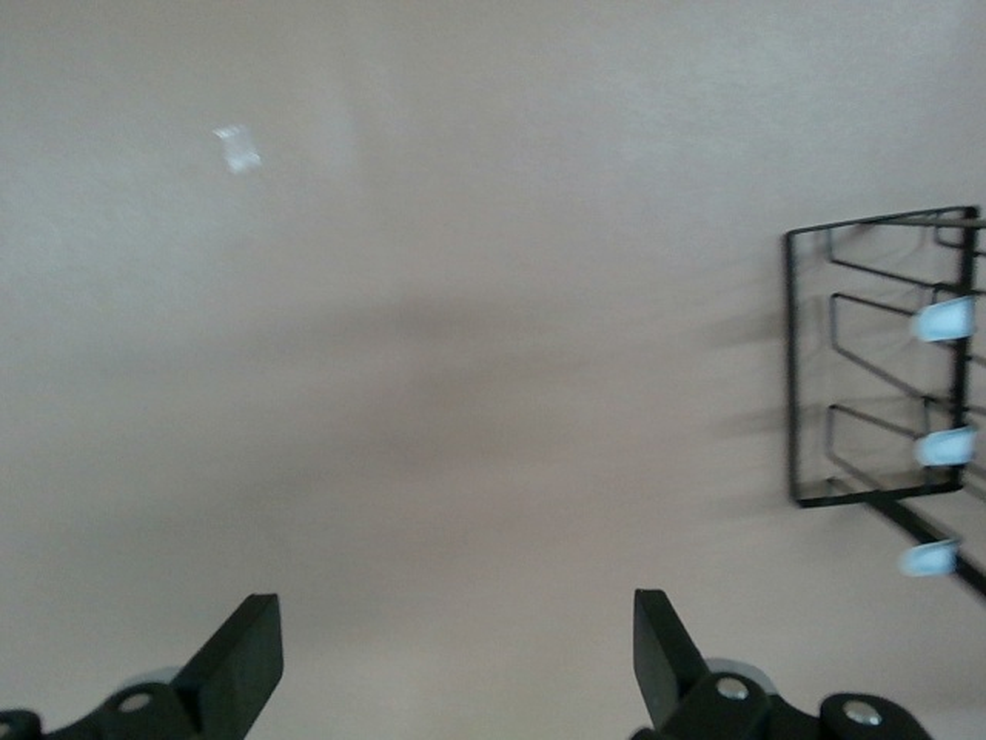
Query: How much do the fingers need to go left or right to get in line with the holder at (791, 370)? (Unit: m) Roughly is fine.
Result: right by 0.24 m
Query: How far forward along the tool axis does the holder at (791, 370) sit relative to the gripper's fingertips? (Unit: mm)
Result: 309 mm
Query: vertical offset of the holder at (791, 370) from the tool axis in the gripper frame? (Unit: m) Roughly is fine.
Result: up by 0.04 m
